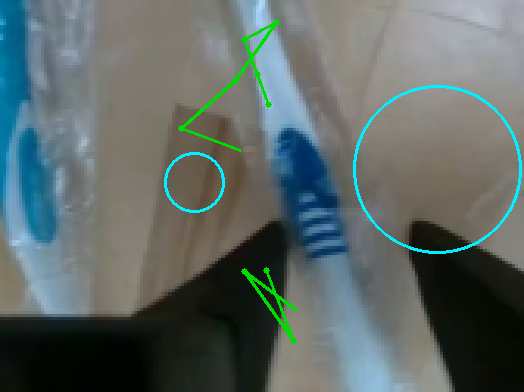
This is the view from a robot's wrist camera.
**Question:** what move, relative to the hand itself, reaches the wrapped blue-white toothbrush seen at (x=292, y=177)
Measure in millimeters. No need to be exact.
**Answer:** 16 mm to the left, 19 mm up, 5 mm back

